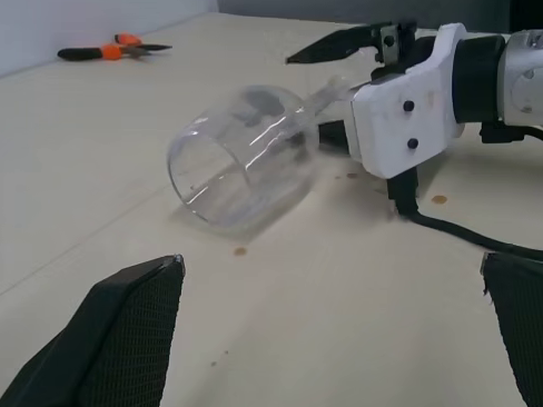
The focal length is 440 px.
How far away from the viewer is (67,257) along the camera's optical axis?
0.835 feet

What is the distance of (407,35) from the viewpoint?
0.257 metres

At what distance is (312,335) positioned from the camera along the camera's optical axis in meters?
0.192

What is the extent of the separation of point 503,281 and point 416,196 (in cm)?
19.1

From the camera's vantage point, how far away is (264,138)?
0.257m

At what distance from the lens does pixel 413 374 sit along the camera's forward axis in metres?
0.169

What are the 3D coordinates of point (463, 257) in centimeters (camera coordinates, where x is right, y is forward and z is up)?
(10.1, 22.3, -2.8)

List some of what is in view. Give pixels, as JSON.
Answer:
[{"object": "glass", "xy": [245, 164]}]

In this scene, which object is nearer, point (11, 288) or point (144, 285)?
point (144, 285)

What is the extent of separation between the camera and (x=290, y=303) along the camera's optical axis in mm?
209

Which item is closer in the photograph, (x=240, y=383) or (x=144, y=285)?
(x=144, y=285)

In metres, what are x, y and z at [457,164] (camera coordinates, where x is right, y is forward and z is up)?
(0.132, 0.302, 0.028)

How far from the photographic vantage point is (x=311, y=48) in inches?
11.70

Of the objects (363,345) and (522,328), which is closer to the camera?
(522,328)

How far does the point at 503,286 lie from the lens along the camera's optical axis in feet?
0.294

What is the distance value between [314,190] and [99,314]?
22.9 cm

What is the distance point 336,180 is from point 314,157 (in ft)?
0.074

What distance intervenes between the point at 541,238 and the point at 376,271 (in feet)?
0.316
